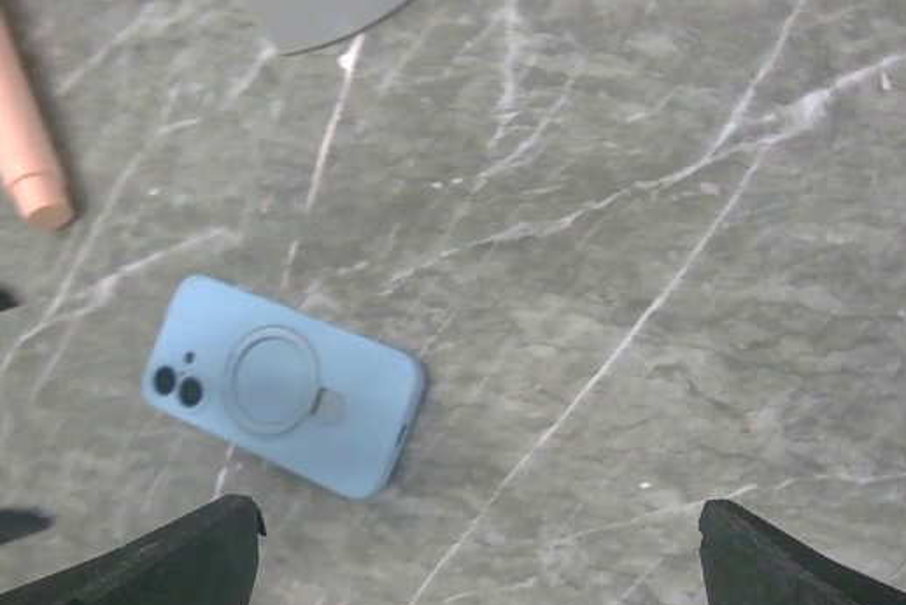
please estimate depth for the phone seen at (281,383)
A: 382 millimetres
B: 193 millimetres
A
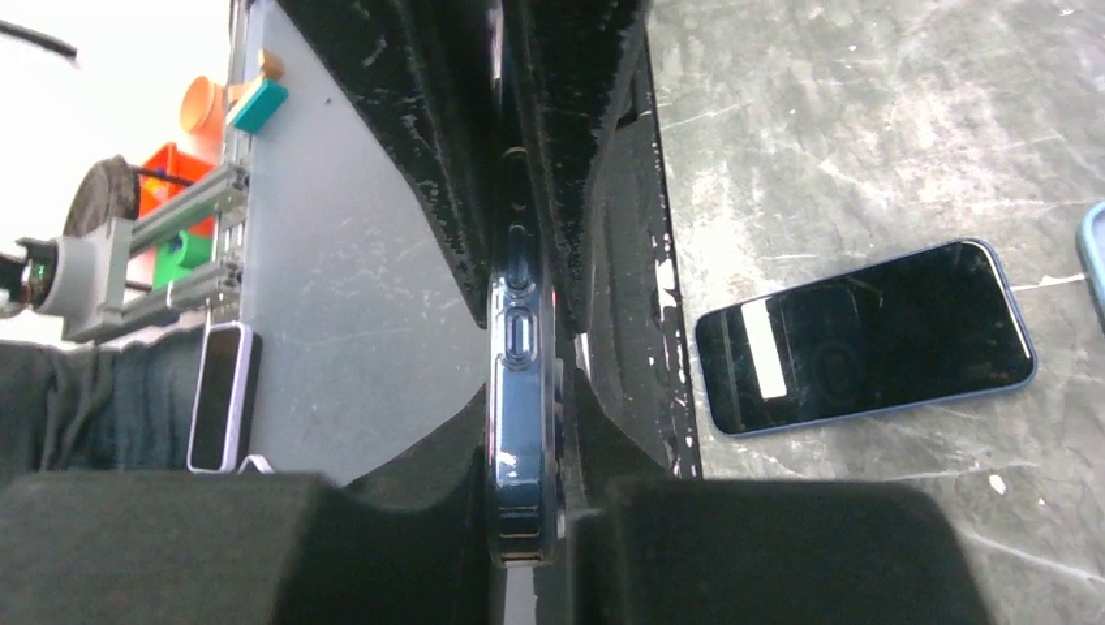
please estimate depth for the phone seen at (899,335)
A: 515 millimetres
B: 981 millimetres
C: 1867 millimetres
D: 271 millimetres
D
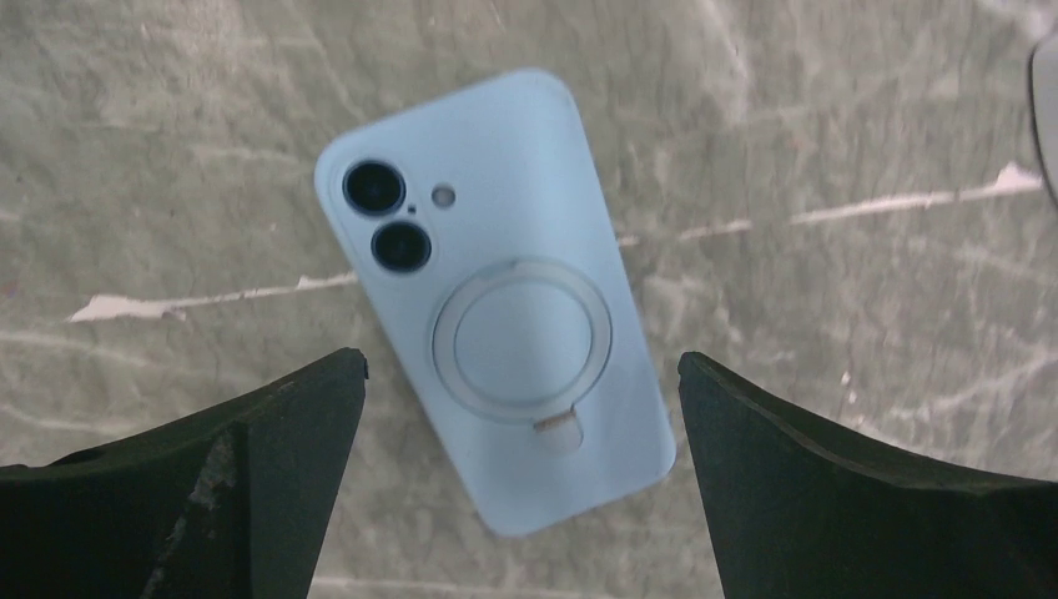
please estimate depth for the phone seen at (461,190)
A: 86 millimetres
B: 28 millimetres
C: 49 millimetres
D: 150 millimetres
D
